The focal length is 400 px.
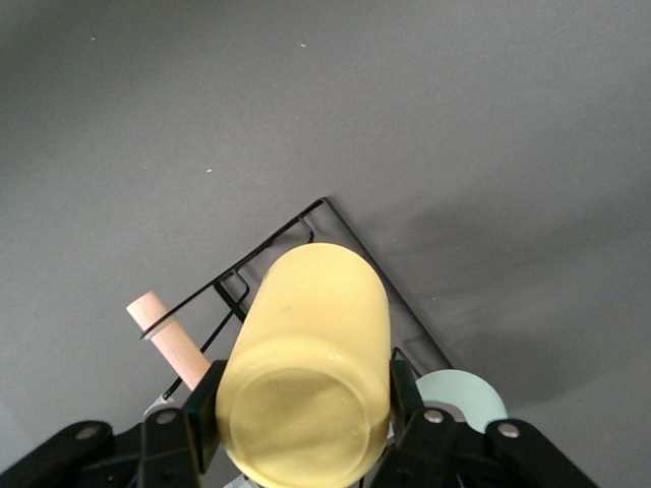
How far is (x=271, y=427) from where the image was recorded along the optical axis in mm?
127

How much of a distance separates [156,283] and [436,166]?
279 millimetres

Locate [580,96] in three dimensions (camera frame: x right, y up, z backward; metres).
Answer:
(0.186, 0.111, -0.288)

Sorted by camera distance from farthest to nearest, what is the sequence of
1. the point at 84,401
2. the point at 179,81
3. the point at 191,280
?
the point at 84,401
the point at 191,280
the point at 179,81

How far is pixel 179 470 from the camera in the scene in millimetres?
85

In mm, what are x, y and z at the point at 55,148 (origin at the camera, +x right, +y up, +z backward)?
(-255, 90, -364)

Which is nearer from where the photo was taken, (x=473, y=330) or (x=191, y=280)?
(x=473, y=330)

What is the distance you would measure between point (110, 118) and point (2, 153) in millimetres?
122

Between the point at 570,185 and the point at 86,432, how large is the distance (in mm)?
335

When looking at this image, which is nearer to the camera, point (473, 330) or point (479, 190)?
point (479, 190)

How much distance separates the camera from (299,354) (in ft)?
0.400

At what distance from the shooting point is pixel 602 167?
29.6cm

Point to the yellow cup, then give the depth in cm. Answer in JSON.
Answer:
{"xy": [310, 366], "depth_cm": 12.1}

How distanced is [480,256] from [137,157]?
312 millimetres

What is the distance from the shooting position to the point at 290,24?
30.9 cm

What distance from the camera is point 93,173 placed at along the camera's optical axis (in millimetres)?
364

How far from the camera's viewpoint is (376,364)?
13.4cm

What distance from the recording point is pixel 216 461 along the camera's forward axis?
41.1 cm
